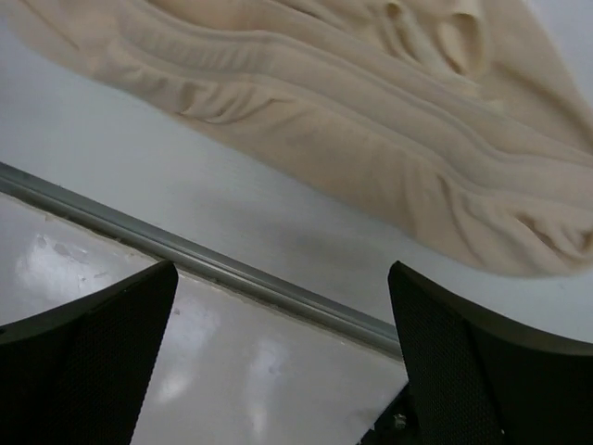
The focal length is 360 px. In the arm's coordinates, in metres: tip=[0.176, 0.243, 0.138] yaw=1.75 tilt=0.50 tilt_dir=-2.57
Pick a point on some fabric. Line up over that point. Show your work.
Fabric: at (437, 115)
Going straight down, the gripper lands at: (324, 180)
Offset right in the image ≈ 0.070 m
Offset up in the image ≈ 0.048 m
Image right, in the arm's axes = (cos(yaw), sin(yaw)) = (cos(1.75), sin(1.75)) = (-0.178, 0.984)
Image up, in the arm's axes = (-sin(yaw), cos(yaw)) = (-0.984, -0.178)
Move = offset right × image right + offset up × image up = 0.070 × (-0.178, 0.984) + 0.048 × (-0.984, -0.178) = (-0.060, 0.060) m
Target = tip + move = (0.176, 0.243) + (-0.060, 0.060) = (0.116, 0.303) m
Length of the move = √((-0.060)² + 0.060²) = 0.085 m
Lined up before the move (within 0.02 m)? 0.085 ≥ 0.02, so no
